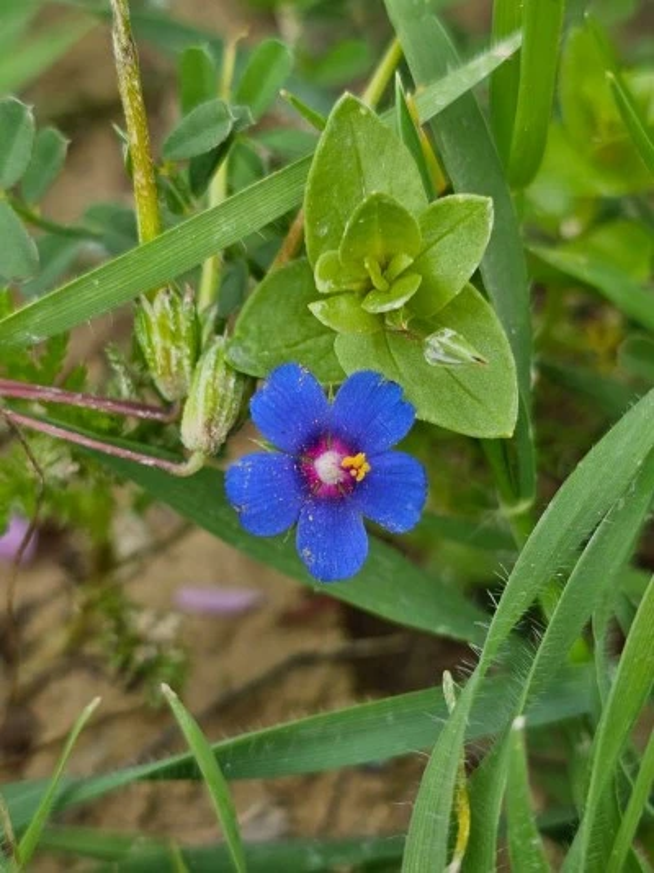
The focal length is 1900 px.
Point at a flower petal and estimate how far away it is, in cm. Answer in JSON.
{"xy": [290, 407], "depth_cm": 10.5}
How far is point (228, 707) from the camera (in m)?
0.145
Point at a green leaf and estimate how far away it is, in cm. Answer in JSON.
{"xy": [443, 383], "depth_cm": 10.8}
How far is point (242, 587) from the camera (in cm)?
15.2
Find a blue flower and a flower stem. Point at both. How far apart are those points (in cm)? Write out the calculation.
Blue flower: pixel (329, 468), depth ≈ 10.7 cm
Flower stem: pixel (218, 190), depth ≈ 12.1 cm
Difference in the image plane ≈ 1.9 cm
Depth difference = 12.1 − 10.7 = 1.4 cm
Total distance = √(difference in the image plane² + depth difference²) = √(1.9² + 1.4²) = 2.4 cm
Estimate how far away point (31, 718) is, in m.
0.143
